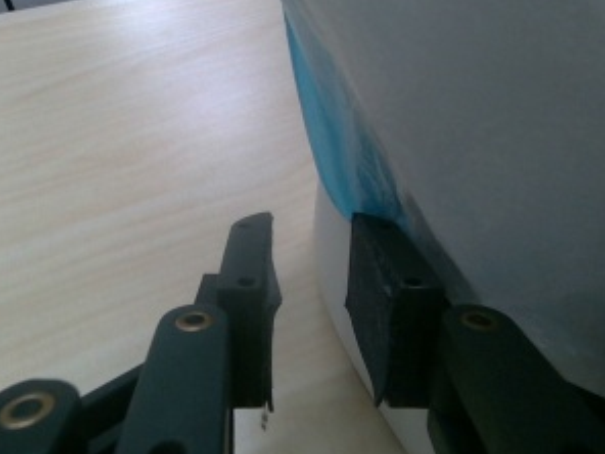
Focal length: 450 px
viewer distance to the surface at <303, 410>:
16.4 cm
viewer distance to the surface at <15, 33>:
29.7 cm
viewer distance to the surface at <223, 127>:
25.2 cm
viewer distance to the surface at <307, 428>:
16.0 cm
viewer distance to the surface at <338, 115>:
9.8 cm
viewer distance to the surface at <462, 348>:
6.7 cm
